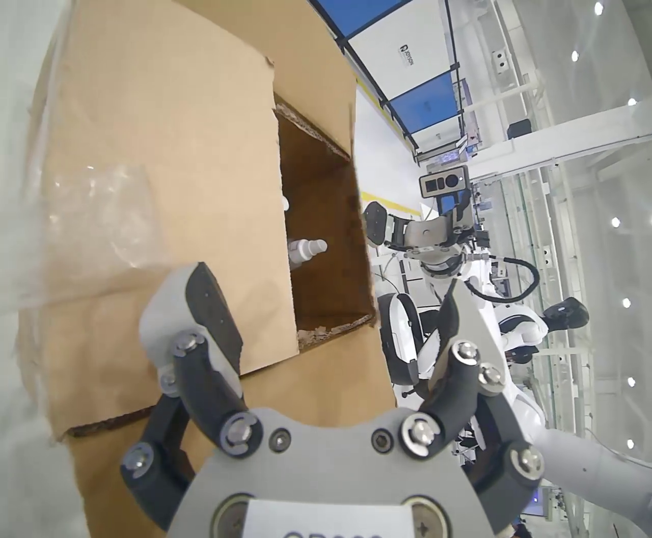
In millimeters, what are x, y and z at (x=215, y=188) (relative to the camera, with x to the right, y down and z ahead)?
(-74, -51, 150)

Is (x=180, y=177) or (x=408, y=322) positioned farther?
(x=408, y=322)

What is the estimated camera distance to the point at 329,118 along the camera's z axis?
29.3 cm

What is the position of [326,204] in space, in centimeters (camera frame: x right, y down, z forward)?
(-0.9, -9.8, 36.8)

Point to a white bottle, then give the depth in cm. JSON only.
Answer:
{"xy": [305, 248], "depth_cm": 28.5}

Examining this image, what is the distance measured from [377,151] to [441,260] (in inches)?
129.22

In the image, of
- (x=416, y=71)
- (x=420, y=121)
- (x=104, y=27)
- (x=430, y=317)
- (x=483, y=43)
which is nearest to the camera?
(x=104, y=27)

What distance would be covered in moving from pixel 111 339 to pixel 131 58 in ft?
0.464

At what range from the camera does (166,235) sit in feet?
0.408

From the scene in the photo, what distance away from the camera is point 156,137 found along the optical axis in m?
0.124

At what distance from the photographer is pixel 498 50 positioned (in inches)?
212.98

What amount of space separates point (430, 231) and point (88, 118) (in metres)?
0.319

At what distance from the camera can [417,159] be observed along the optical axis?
580.9 cm

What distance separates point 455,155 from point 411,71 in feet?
12.749

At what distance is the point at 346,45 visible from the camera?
2479mm

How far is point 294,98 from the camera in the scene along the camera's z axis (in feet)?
0.786

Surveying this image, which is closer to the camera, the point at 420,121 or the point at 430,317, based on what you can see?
the point at 430,317

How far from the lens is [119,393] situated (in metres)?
0.101
